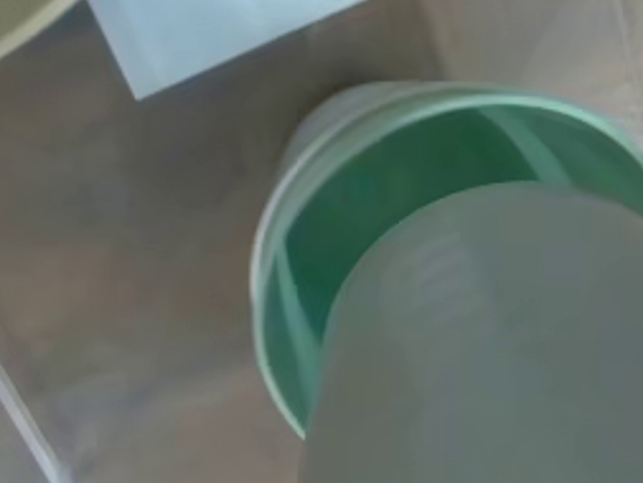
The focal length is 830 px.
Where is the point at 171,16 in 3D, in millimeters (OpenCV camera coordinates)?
(-42, -63, 233)

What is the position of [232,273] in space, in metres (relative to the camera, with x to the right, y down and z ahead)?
(-0.028, 0.010, 0.260)

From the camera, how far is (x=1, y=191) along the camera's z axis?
0.801 ft

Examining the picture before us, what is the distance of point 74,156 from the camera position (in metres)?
0.24

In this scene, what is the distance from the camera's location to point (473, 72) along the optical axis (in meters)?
0.25

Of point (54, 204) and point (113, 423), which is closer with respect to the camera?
point (54, 204)

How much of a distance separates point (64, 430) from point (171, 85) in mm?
120

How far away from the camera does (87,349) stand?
262mm

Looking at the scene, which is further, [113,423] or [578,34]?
[113,423]

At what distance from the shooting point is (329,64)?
244 mm

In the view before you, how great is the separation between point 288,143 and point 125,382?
0.311 ft

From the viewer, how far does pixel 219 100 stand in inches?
9.57

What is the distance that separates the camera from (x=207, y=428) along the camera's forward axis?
276 mm

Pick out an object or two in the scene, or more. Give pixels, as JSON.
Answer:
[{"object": "pale cup", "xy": [629, 461]}]

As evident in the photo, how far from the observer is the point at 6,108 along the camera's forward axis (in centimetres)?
23.7

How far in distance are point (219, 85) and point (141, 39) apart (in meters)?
0.03

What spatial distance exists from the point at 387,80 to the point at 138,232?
0.09m
